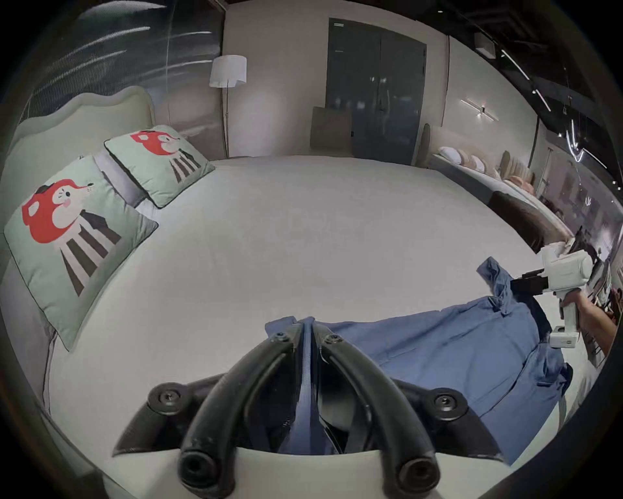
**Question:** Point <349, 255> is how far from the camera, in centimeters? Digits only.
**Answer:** 34.5

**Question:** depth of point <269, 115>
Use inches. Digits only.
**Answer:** 75.6

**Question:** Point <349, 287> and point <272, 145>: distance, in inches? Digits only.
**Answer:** 96.0

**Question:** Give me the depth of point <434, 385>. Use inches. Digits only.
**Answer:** 5.8

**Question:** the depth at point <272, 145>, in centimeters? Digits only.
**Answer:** 216.4

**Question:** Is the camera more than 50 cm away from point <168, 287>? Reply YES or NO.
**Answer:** NO

